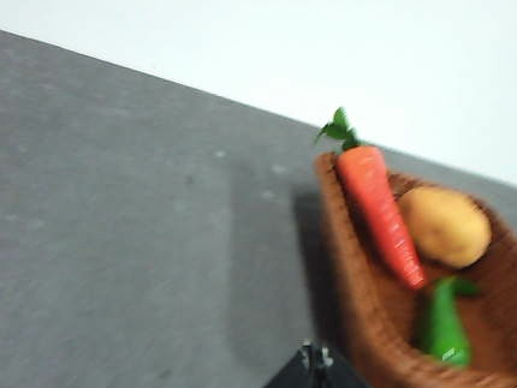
Q: How far does the orange-yellow fruit sit to either side of the jaws (m)?
A: right: 0.112
Q: Tell me the sideways distance I'd have to cover to line up with the carrot. Answer in m.
A: right: 0.053
Q: What is the forward (approach-axis) distance from the jaw tips to the carrot (m)?
A: 0.326
Q: What forward advance puts the fingertips level with the orange-yellow fruit (m)?
A: 0.340
